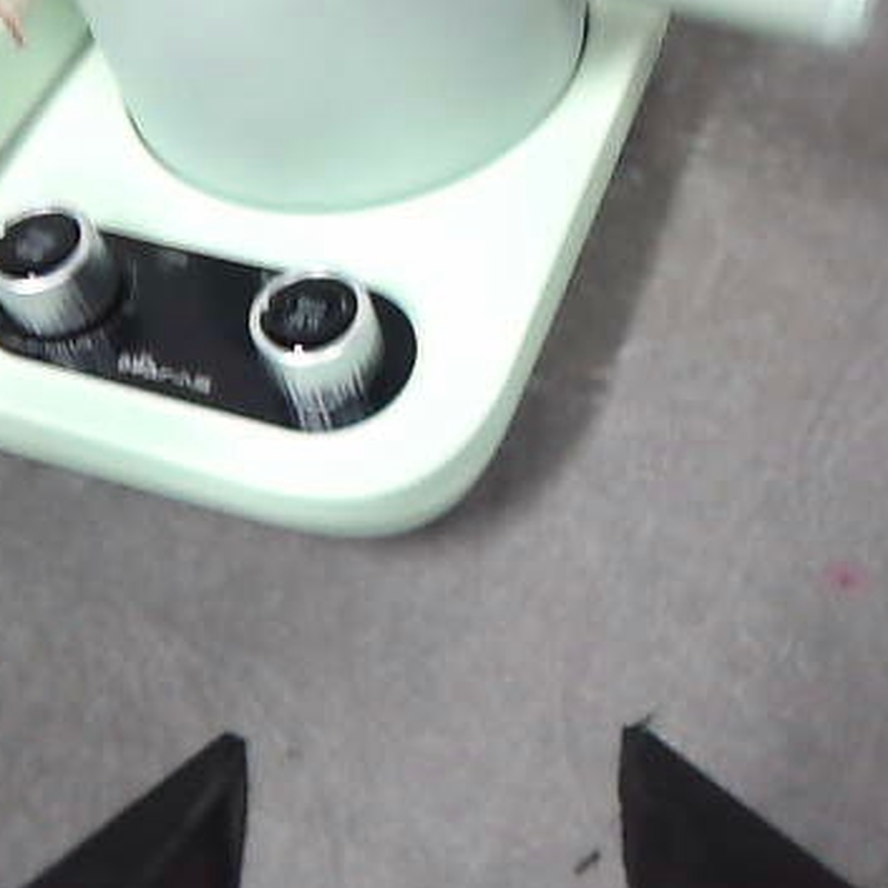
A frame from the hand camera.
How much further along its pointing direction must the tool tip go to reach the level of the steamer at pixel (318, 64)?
0.21 m.

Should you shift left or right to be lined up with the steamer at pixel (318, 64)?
Left, I think.

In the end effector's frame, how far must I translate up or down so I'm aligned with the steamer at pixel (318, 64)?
You'd move 0.07 m up.

